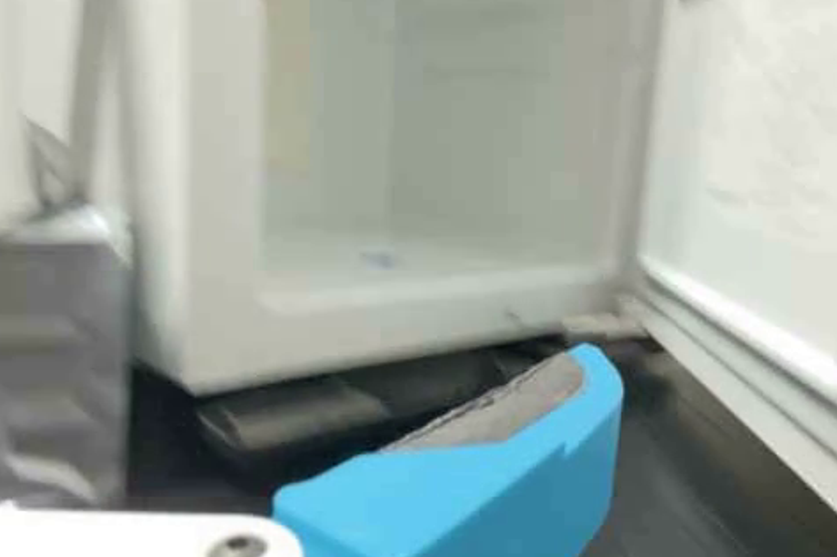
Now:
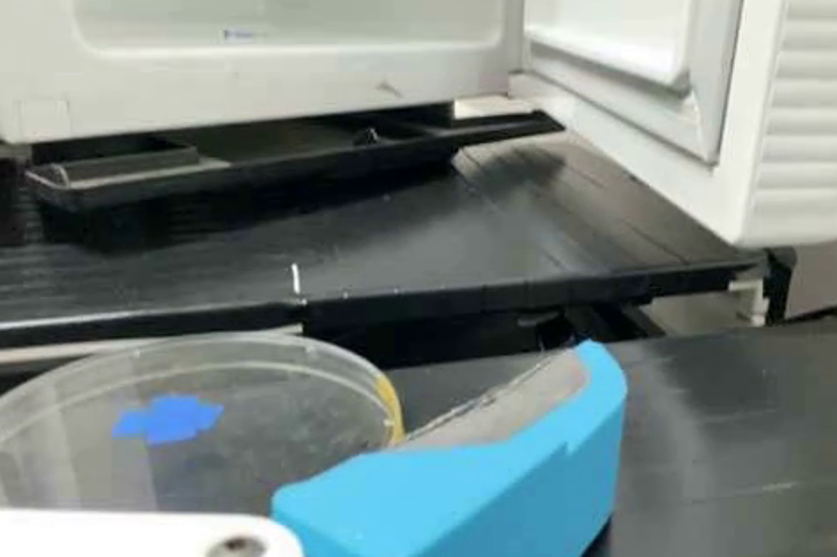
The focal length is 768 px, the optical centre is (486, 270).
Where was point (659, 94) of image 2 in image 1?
[820, 400]
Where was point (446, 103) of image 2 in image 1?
[561, 325]
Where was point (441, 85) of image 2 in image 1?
[555, 307]
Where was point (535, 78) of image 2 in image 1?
[649, 309]
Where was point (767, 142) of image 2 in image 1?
out of view
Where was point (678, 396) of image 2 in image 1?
out of view
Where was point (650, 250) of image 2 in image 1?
[795, 531]
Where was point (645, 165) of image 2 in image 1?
[797, 456]
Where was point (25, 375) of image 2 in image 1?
out of view
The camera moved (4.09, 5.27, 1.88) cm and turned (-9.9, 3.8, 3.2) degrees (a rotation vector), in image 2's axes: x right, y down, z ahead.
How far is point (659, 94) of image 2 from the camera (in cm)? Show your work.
In image 1: (820, 400)
Lens distortion: small
With the camera's turn undone = (820, 400) rotated by (9.9, -3.8, -3.2) degrees = (760, 248)
Disparity in y = 248 - 94 = 154 px
Pixels from centre = 248 - 270 = -22 px
Depth = (focal length * move down - pixels from centre * move ahead) / disparity = (768 * 5.27 - (-22) * 1.88) / 154 = (4047.36 - (-41.36)) / 154 = 4088.72 / 154 = 26.6 cm
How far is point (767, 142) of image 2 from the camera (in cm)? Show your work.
In image 1: out of view, so can't triangulate
Depth by eye ~ 21.1 cm
